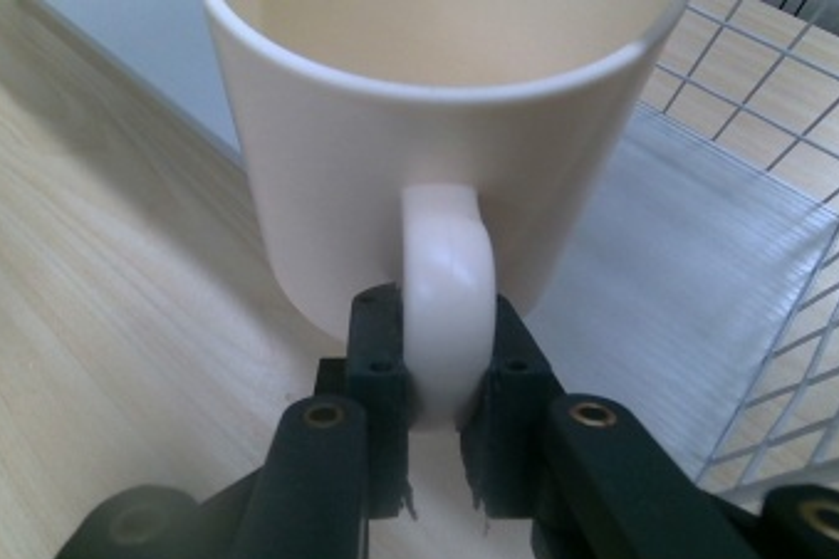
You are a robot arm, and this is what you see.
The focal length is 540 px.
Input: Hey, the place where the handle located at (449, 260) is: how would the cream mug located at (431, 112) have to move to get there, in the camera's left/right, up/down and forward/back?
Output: Right by 3 millimetres, down by 19 millimetres, forward by 2 millimetres
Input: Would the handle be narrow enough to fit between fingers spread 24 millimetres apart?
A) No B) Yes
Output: B
